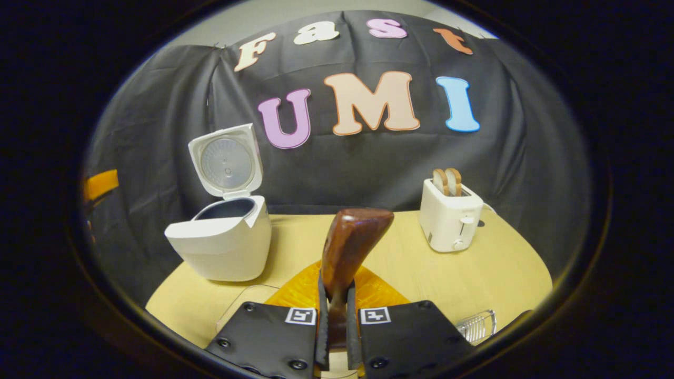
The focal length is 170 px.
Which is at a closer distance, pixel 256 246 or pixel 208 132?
pixel 256 246

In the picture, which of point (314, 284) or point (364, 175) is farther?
point (364, 175)

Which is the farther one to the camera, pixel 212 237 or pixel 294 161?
pixel 294 161

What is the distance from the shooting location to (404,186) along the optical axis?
2.267ft

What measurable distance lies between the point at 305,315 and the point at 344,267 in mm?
38

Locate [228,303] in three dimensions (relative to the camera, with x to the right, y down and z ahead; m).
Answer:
(-0.253, 0.291, 0.245)

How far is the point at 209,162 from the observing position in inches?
16.90

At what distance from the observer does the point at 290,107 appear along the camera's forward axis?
0.64 metres

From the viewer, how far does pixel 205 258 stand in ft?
0.84

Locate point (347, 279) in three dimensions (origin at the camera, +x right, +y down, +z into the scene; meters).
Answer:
(0.006, 0.058, 0.089)

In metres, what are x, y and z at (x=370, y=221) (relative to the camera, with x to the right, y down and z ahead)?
(0.015, 0.015, 0.077)

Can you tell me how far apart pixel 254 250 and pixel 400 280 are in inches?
13.40

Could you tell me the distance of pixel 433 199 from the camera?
412mm

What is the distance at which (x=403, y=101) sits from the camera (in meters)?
0.55

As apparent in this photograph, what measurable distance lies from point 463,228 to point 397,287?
0.23 meters

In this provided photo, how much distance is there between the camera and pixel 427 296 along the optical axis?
0.828 ft

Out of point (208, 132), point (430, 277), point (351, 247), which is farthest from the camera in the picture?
point (208, 132)

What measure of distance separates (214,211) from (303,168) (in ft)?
1.43

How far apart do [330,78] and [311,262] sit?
2.534 ft

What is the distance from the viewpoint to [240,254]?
0.951ft

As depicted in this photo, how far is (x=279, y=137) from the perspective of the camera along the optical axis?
704 mm

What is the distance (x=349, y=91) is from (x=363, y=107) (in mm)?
96

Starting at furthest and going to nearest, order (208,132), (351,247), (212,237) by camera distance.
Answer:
(208,132) > (212,237) > (351,247)
